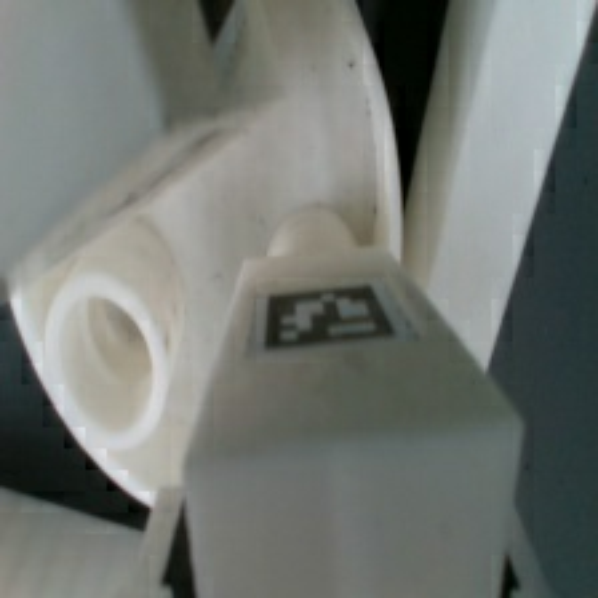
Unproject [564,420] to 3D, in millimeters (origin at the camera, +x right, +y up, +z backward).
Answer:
(97, -26, -157)

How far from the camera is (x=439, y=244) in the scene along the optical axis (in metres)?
0.103

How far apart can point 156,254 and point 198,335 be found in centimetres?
2.3

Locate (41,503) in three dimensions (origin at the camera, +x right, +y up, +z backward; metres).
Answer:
(-0.106, -0.047, -0.171)

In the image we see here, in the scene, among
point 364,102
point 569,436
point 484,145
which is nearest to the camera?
point 484,145

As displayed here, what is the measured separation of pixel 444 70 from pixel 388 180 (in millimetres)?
22

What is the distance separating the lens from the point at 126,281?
11.3 cm

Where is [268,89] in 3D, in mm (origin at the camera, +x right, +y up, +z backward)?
(-10, 33, -119)

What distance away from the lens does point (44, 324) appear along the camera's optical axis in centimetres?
11.5

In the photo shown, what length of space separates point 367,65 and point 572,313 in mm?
96

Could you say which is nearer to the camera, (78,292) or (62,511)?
(78,292)

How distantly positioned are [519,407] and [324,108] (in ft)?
0.318

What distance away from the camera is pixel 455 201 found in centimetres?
10.0

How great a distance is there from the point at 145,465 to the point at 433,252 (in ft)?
0.299

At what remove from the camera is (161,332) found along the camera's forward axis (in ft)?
0.385

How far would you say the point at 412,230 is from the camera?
0.116 m

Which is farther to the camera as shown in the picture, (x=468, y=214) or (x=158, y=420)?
(x=158, y=420)

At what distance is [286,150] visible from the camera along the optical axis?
0.124 meters

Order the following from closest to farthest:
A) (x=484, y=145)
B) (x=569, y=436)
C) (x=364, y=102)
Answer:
(x=484, y=145) → (x=364, y=102) → (x=569, y=436)

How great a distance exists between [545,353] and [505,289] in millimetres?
55

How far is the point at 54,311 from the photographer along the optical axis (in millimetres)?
114

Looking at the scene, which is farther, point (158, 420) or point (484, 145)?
point (158, 420)

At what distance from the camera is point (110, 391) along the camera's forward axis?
0.126 m
